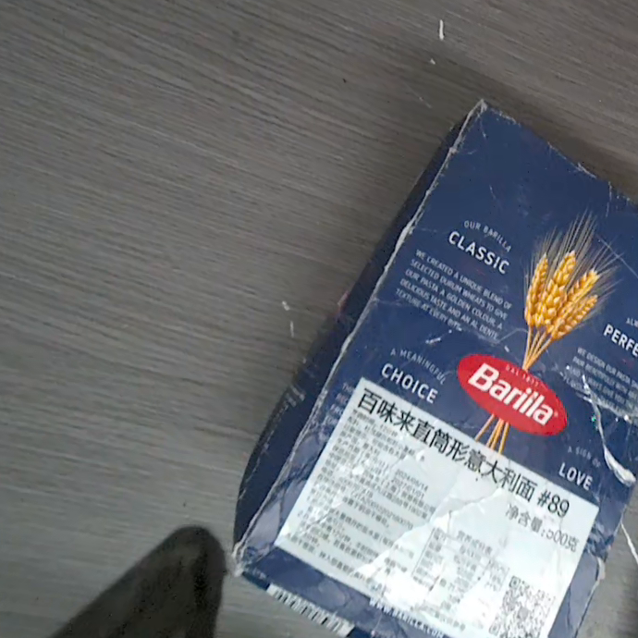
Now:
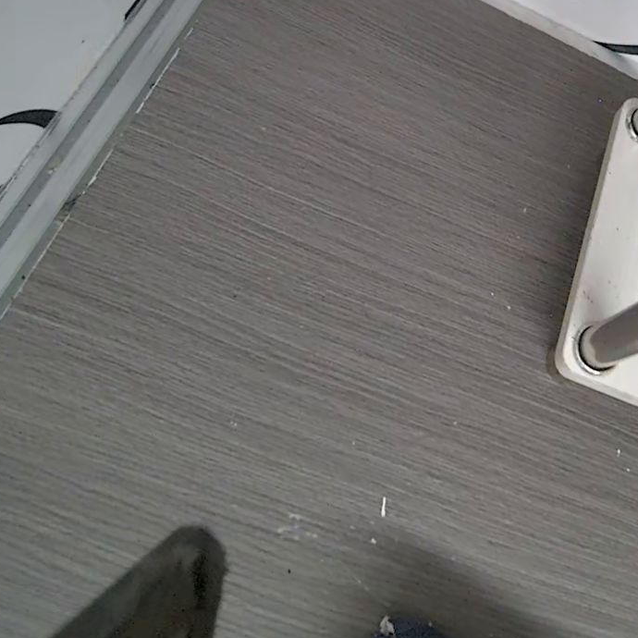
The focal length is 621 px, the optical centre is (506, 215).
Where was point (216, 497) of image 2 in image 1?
[256, 0]
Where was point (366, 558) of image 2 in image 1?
[427, 77]
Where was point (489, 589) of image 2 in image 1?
[557, 120]
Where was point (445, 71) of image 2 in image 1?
out of view
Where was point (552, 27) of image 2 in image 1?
out of view
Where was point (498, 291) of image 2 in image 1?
out of view
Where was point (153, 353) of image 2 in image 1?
out of view
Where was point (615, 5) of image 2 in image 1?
out of view
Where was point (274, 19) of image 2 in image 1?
out of view
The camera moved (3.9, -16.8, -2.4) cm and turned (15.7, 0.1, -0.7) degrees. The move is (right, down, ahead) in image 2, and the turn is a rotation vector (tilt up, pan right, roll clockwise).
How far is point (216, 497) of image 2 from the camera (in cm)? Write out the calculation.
In image 1: (256, 0)
Lens distortion: small, but non-square pixels can throw off triangulation
Estimated depth ≈ 35.7 cm
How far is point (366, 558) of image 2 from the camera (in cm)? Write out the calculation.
In image 1: (427, 77)
Lens distortion: small, but non-square pixels can throw off triangulation
Estimated depth ≈ 36.8 cm
